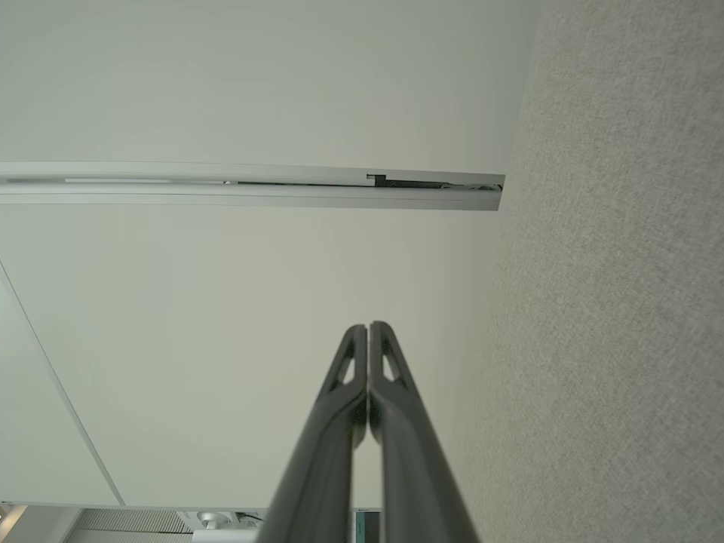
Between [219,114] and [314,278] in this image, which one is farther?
[314,278]

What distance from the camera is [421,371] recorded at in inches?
32.78

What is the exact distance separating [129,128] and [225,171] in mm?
173

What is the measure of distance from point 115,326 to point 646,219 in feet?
3.060

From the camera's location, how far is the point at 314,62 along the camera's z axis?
0.615m

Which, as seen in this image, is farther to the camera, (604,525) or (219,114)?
(219,114)

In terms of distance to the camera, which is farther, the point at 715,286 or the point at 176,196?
the point at 176,196

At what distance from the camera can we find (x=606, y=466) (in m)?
0.189

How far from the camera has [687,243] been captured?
0.154 meters

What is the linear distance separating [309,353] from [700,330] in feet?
2.459

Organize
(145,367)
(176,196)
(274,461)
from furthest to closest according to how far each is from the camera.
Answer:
(274,461) > (145,367) > (176,196)

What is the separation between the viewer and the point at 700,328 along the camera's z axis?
5.69 inches

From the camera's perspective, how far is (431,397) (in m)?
0.864

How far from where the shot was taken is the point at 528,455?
0.886 feet

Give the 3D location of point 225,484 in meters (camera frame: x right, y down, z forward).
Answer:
(-0.383, 0.595, 0.999)

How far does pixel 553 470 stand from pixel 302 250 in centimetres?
58.6

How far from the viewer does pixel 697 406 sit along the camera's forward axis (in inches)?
5.60

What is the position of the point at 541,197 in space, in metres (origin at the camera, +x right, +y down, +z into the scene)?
(0.139, -0.057, 0.294)

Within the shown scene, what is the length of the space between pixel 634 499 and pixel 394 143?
1.963 feet

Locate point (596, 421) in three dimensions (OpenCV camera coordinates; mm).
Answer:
(131, 84, 201)

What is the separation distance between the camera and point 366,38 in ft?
1.961

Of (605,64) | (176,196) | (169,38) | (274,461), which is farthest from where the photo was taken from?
(274,461)

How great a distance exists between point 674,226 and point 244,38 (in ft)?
2.105
